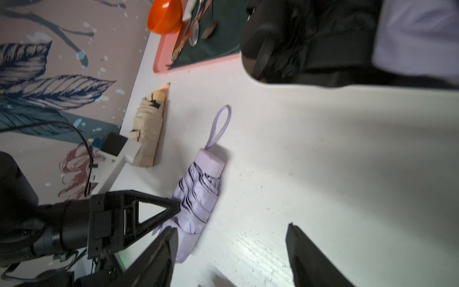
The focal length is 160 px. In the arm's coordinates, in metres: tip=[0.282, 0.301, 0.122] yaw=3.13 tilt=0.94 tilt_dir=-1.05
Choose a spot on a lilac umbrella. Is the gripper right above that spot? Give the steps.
Lilac umbrella: at (196, 189)
Where the gripper would land: (288, 216)
Gap right in the image ≈ -0.123 m
Gap up in the image ≈ 0.029 m
Image right, in the arm's axes = (cos(yaw), sin(yaw)) = (cos(3.13), sin(3.13)) = (-1.000, 0.012)
Image up, in the arm's axes = (-sin(yaw), cos(yaw)) = (-0.012, -1.000)
Move = gap right · image right + gap up · image up = -0.123 · (-1.000, 0.012) + 0.029 · (-0.012, -1.000) = (0.123, -0.030) m
Target = tip + move = (0.282, 0.301) + (0.123, -0.030) = (0.405, 0.271) m
Distance to move = √(0.123² + (-0.030)²) = 0.127 m
Lined up (within 0.02 m)? 0.127 ≥ 0.02, so no
